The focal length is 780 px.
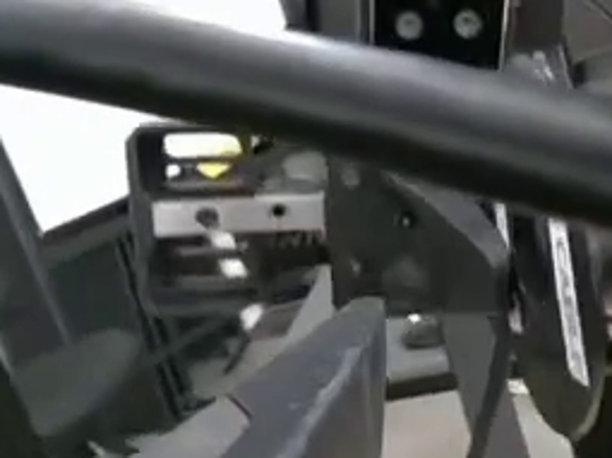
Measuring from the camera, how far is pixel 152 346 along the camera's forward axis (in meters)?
2.943

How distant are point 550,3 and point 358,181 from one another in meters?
0.096

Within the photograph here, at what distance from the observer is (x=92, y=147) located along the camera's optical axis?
9.090ft

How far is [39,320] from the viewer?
263.5 cm

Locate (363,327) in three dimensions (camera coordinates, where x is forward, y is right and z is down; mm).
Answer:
(100, 8, 13)

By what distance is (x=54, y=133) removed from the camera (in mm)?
2679

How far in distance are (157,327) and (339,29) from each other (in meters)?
2.782

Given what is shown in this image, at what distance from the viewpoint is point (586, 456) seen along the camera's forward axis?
33.47 inches

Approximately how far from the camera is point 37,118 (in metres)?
2.636

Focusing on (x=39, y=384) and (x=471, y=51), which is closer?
(x=471, y=51)

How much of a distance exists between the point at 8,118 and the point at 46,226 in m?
0.356

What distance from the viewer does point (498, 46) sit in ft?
0.793

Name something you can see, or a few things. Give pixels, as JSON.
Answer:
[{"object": "thick black robot cable", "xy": [380, 99]}, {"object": "reel", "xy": [560, 339]}]

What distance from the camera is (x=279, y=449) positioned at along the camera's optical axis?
66 millimetres

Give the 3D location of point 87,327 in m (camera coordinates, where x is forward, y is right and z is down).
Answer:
(2.805, -0.720, 0.330)

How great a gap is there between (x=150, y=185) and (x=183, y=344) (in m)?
2.865
